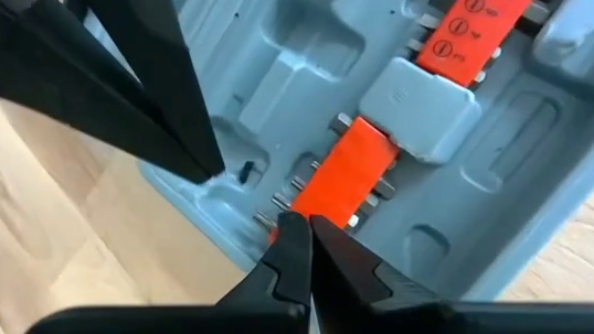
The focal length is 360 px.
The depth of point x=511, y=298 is 114 millimeters.
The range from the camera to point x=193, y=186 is 142 millimeters.
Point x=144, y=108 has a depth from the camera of 72 millimeters.
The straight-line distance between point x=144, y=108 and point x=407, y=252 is 92 millimeters.
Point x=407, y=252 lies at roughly 119 millimeters from the camera.
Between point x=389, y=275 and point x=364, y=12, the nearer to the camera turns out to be point x=389, y=275.
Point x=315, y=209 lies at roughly 116 millimeters from the camera.
